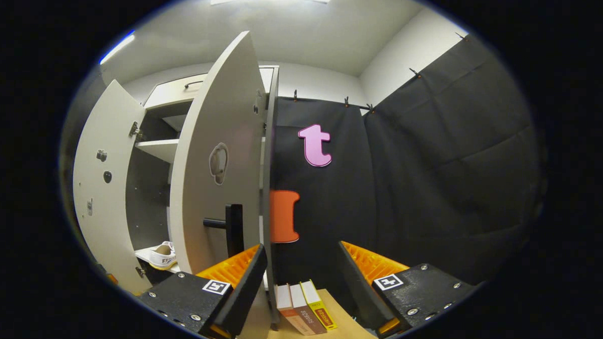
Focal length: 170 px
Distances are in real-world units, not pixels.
point-to-point distance the point at (392,61)–the point at (344,185):
170 cm
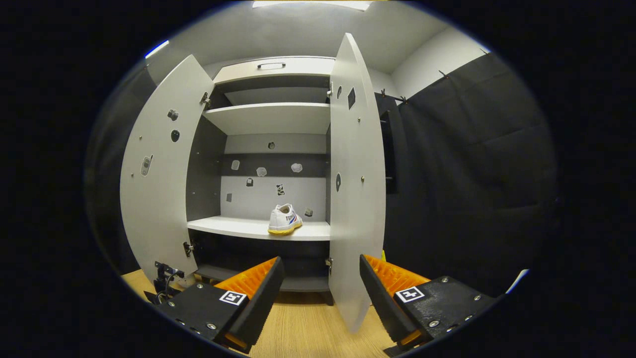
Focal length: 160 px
point-to-point distance the point at (431,136)–the point at (234,252):
132 cm
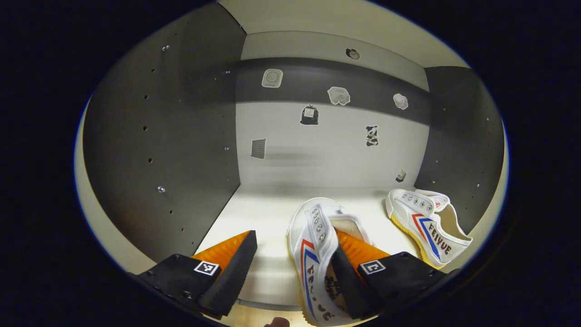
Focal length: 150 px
point-to-point distance the point at (374,162)–the point at (196,204):
37 cm
